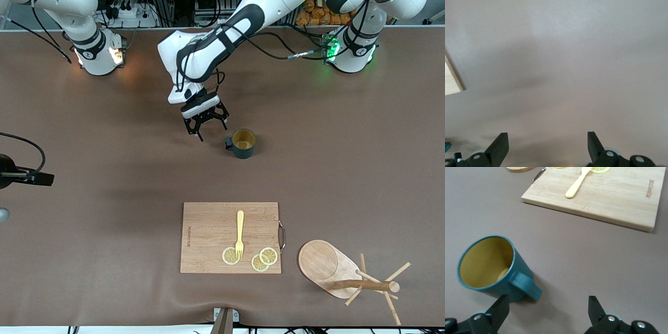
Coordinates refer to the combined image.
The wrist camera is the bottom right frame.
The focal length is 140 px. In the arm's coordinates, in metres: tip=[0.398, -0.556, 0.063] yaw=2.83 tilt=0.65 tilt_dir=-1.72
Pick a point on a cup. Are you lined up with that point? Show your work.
Cup: pixel (493, 268)
Where the gripper would land if lowered vertically: (557, 311)
Offset right in the picture: about -0.113 m
Offset up in the picture: about 0.073 m
Picture right, in the arm's axes = (cos(yaw), sin(yaw)) = (cos(2.83), sin(2.83)) = (-0.952, 0.307)
Picture up, in the arm's axes = (-sin(yaw), cos(yaw)) = (-0.307, -0.952)
Move = offset right * picture right + offset up * picture up = -0.113 * (-0.952, 0.307) + 0.073 * (-0.307, -0.952) = (0.085, -0.104) m
New position = tip + move = (0.398, -0.556) + (0.085, -0.104) = (0.483, -0.660) m
Distance to move = sqrt(0.085^2 + (-0.104)^2) = 0.134 m
Lined up (within 0.02 m)? 0.134 >= 0.02, so no
